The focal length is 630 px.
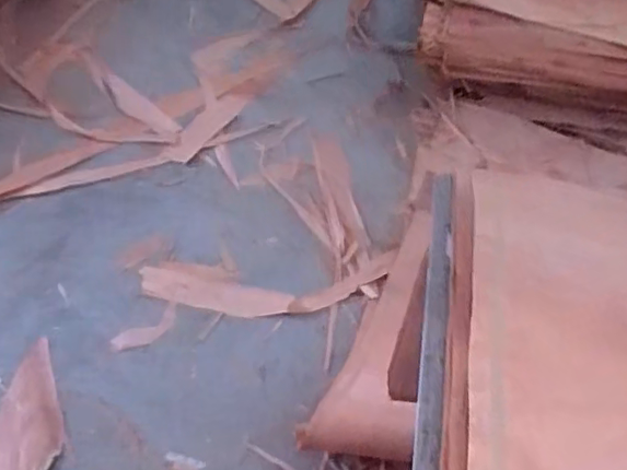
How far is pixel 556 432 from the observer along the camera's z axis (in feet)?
1.18

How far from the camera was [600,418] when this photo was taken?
1.195ft

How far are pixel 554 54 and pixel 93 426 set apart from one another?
1.29 m

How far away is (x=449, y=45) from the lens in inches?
60.78

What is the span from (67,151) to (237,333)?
663 mm

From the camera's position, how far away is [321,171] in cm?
148.9

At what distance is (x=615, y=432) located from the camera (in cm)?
36.0

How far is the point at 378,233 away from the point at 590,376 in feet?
3.59

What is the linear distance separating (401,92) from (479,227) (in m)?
1.27

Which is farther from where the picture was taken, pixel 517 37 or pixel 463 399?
pixel 517 37

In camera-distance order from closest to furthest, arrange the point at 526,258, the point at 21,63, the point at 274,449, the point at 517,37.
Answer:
the point at 526,258 < the point at 274,449 < the point at 517,37 < the point at 21,63

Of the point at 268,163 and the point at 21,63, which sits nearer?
the point at 268,163

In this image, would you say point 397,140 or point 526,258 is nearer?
point 526,258

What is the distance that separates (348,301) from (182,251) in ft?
1.23

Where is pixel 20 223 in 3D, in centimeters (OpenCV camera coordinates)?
(-65.0, -2.6, 139.9)

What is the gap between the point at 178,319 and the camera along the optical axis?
1297 mm

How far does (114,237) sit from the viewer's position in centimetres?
141.3

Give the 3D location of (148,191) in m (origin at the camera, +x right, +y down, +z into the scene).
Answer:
(-0.391, -0.102, 1.494)

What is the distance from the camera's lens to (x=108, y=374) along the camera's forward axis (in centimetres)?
123.0

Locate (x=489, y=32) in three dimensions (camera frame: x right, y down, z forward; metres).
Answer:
(0.422, -0.486, 1.515)

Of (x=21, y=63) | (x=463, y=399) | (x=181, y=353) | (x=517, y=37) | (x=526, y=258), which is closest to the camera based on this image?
(x=463, y=399)

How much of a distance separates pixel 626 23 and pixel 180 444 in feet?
4.47

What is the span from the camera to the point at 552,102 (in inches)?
61.31
